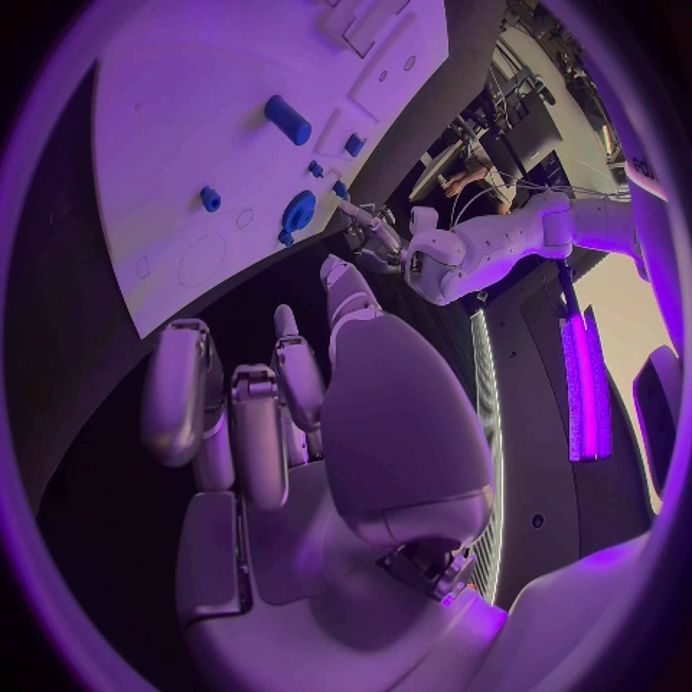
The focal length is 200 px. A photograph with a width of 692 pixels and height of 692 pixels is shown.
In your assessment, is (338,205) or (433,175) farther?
(433,175)

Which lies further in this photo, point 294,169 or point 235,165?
point 294,169

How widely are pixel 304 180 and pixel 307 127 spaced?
14.3 centimetres

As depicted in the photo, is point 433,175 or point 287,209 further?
point 433,175

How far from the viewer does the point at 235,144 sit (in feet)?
0.329

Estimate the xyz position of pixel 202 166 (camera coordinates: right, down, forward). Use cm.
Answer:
(-9.5, -9.9, 9.2)

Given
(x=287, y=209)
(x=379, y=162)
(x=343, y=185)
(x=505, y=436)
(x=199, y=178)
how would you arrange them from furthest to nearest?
(x=505, y=436) → (x=379, y=162) → (x=343, y=185) → (x=287, y=209) → (x=199, y=178)

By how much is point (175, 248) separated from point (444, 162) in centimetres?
179.1

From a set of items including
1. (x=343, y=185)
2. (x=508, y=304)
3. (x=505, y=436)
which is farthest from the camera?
(x=508, y=304)

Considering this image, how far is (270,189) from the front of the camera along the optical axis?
0.186 m

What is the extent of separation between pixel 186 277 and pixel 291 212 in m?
0.154

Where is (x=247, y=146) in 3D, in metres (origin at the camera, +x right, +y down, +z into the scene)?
(-0.072, -0.123, 0.109)

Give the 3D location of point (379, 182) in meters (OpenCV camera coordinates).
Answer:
(0.108, -0.361, 0.461)

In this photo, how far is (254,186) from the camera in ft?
0.510

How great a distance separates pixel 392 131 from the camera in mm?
278

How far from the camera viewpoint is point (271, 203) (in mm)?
209

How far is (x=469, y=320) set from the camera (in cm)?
234.7

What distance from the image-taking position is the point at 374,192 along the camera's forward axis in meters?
0.494

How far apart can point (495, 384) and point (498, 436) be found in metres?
0.480

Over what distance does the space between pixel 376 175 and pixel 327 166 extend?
23.5 centimetres

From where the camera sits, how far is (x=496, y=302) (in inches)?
84.30

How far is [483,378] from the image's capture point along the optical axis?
1.665 meters
